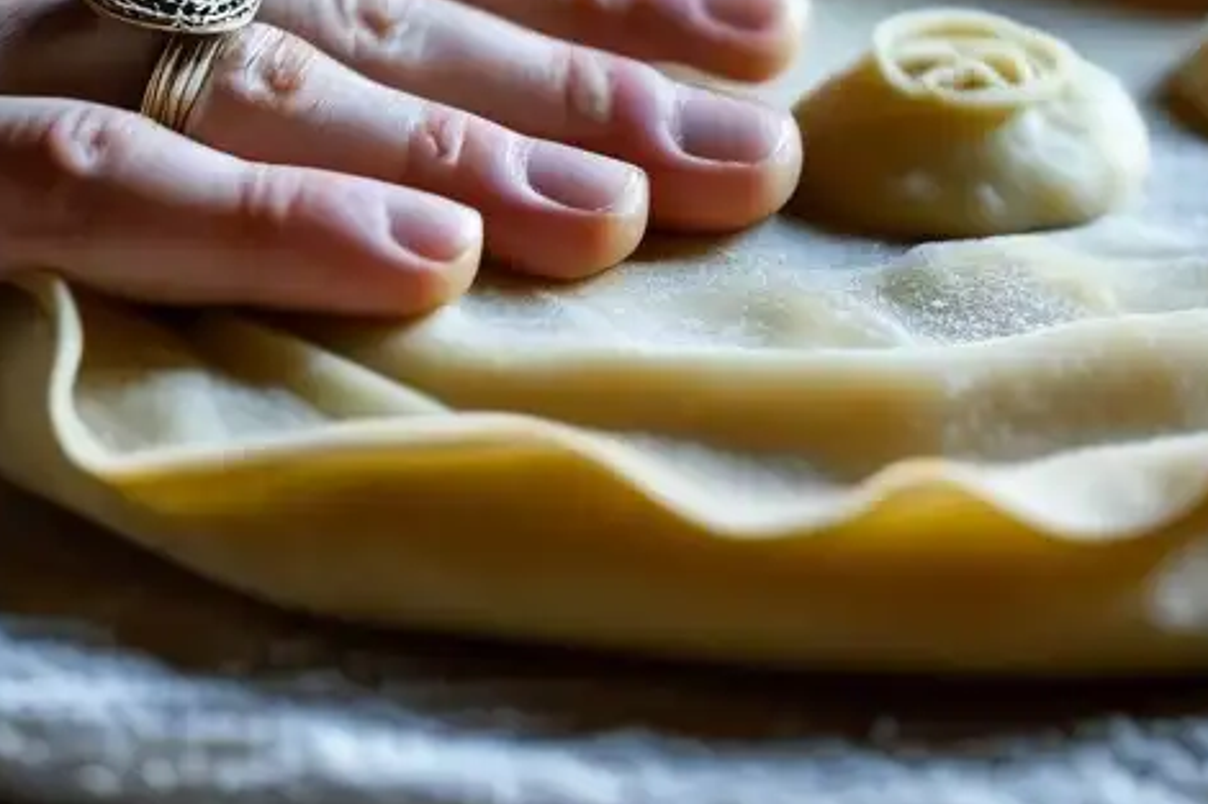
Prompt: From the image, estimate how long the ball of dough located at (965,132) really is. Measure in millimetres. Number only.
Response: 39

